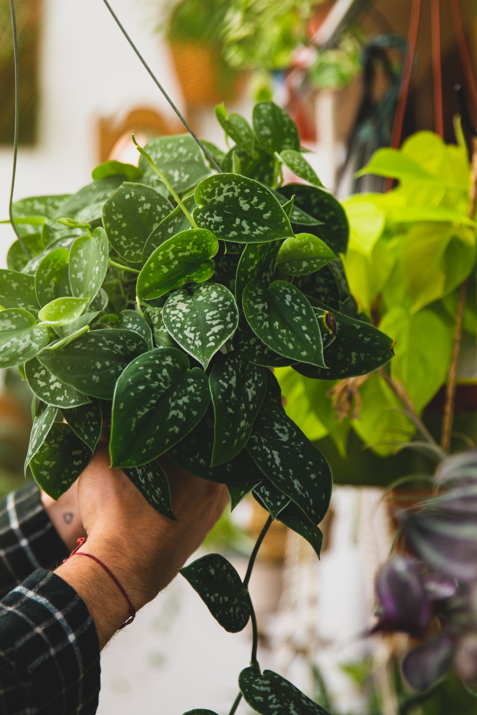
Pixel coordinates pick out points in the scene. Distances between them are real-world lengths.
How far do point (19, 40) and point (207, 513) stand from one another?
2.35m

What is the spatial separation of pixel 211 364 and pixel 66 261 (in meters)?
0.15

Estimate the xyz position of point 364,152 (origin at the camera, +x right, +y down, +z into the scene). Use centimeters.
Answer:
(21, -34, 109)

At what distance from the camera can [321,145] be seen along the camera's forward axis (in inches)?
54.5

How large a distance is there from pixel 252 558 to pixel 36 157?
2182 millimetres

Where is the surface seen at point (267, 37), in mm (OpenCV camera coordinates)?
(70, -785, 1617)

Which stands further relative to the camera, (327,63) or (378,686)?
(378,686)

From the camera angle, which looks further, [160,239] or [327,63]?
[327,63]

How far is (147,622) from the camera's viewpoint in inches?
88.2

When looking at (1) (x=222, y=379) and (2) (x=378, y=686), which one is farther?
(2) (x=378, y=686)

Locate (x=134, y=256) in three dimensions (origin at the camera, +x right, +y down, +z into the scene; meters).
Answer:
(-0.08, -0.08, 0.51)

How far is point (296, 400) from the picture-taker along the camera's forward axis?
69cm

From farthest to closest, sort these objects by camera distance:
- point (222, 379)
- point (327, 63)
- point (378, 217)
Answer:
point (327, 63), point (378, 217), point (222, 379)

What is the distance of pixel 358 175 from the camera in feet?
2.14

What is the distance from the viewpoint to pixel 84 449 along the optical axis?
524mm

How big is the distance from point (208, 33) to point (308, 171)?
5.49ft

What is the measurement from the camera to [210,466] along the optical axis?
0.46 meters

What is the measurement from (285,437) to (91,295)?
170 mm

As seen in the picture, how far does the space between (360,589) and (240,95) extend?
5.50 feet

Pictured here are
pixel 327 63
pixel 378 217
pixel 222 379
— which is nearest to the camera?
pixel 222 379

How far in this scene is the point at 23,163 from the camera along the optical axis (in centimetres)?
236

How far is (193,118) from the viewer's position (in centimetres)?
232

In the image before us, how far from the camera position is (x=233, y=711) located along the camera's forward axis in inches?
18.9
